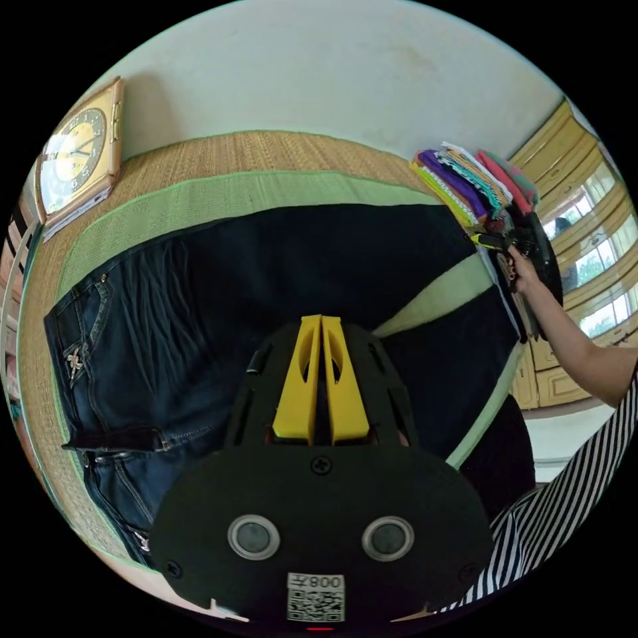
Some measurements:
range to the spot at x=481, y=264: 42.8 cm
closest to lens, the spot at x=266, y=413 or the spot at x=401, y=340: the spot at x=266, y=413
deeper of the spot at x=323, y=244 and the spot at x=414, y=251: the spot at x=414, y=251
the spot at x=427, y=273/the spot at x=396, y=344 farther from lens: the spot at x=427, y=273
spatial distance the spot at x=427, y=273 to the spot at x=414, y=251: 4.8 cm
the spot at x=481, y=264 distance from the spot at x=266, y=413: 65.6 cm
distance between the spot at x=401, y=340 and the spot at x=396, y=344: 1.1 cm
